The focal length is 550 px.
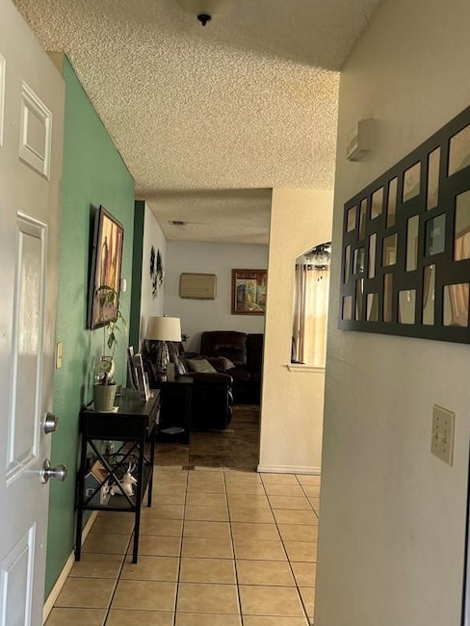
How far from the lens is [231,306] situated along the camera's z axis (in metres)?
8.56

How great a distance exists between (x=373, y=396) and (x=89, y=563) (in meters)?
2.03

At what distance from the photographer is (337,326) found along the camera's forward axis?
2.17 m

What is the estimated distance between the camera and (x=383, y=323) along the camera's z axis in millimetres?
1596

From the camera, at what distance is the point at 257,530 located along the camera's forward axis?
11.5 ft

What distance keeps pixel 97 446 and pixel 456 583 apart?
2668 millimetres

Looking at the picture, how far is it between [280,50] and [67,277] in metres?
1.36

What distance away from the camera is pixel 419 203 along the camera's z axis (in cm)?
137

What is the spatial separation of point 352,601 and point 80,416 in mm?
1757

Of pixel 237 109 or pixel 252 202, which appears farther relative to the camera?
pixel 252 202

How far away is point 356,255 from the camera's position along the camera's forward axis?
1937 millimetres

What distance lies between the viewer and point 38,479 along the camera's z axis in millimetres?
1469

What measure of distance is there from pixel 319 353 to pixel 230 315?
359 centimetres

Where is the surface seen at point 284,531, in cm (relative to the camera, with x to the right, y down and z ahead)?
(31, 139, 352)

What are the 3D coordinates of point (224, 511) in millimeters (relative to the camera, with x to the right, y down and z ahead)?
(-71, 1369, 3784)

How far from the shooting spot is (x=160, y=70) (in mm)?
2342

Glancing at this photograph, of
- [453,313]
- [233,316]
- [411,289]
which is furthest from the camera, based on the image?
[233,316]

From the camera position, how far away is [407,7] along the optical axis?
60.1 inches

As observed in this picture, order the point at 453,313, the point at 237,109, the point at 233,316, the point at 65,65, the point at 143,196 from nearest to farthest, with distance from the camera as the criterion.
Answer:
the point at 453,313 < the point at 65,65 < the point at 237,109 < the point at 143,196 < the point at 233,316

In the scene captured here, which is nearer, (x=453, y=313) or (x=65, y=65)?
(x=453, y=313)

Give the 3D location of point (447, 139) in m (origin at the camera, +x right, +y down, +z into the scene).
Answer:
(0.47, -0.39, 1.22)

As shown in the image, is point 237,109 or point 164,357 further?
point 164,357

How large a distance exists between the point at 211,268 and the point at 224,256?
11.0 inches
